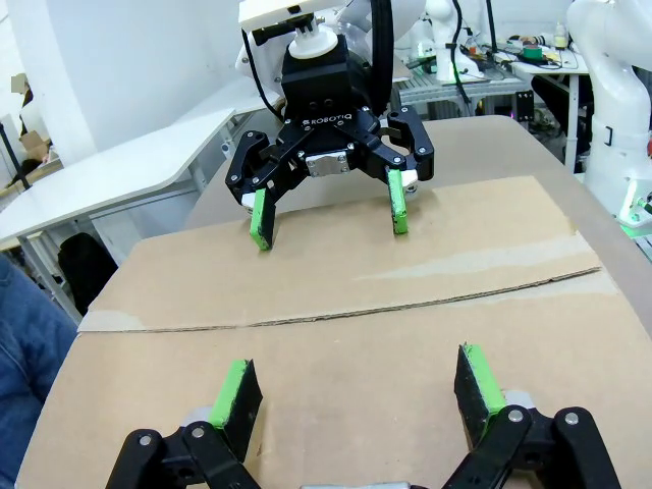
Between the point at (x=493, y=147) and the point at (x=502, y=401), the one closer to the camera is the point at (x=502, y=401).
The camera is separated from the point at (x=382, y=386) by 0.145 metres.
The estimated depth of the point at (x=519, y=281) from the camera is 0.179 metres.
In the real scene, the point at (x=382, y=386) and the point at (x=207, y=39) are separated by 2.553 metres, point to point.
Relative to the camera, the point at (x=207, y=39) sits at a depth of 2.085 metres.
